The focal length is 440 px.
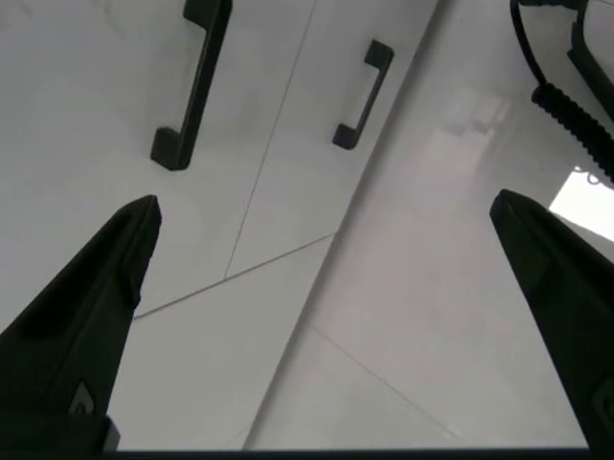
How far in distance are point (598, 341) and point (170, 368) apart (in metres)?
0.356

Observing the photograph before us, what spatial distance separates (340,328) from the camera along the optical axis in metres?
0.711

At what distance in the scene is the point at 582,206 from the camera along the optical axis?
20.58 inches

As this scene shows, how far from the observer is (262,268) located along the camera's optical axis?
0.409m

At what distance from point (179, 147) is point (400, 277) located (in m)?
0.463

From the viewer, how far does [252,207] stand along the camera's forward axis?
35.0cm

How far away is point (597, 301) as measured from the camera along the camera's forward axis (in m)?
0.087

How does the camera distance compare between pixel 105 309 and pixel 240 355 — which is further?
pixel 240 355

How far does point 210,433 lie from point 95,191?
0.386 meters

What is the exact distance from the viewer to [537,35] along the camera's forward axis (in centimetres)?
39.1

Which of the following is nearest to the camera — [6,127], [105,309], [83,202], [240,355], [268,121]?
[105,309]

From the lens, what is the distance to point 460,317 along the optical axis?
616mm

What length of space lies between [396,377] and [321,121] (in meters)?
0.470

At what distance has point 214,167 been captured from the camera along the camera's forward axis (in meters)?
0.297

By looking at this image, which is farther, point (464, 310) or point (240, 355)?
point (464, 310)

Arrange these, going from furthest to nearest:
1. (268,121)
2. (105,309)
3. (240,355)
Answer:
(240,355), (268,121), (105,309)

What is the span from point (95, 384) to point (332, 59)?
0.300 metres

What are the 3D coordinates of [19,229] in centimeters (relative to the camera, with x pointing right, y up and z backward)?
(-14.4, 0.0, -21.5)

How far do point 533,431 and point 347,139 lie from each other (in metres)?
0.489

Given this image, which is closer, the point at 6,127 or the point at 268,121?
the point at 6,127

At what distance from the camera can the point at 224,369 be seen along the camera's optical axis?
45.5 centimetres

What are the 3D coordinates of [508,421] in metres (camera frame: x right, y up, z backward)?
(0.280, -0.267, -0.611)

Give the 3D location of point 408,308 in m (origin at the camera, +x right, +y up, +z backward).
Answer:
(0.149, -0.116, -0.650)
